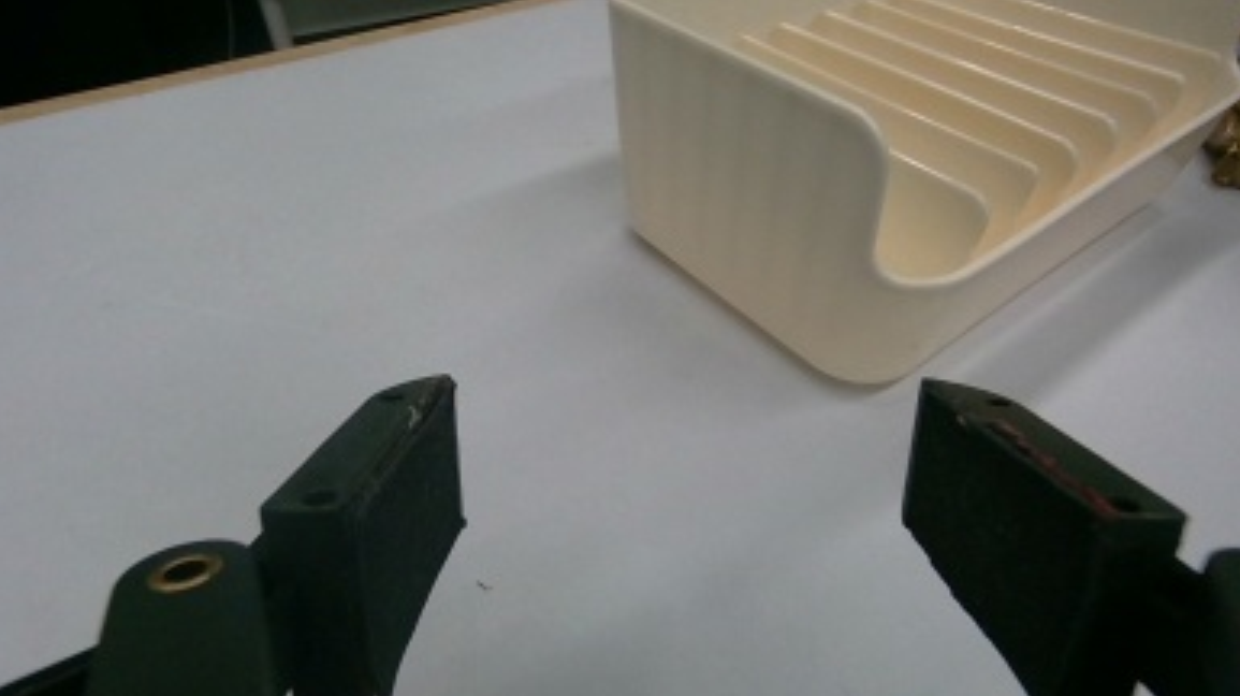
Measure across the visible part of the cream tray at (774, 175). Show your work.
Actual size ≈ 21.7 cm
Edge pixels: (629, 190), (1161, 190)
Size in the image = 1161 - 629 = 532 px
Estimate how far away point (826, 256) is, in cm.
19.9
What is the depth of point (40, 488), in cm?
19.9
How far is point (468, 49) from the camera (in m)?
0.415
